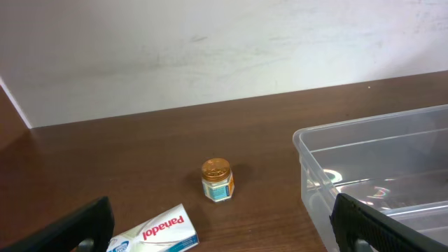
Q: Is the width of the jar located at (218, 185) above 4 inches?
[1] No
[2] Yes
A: [1]
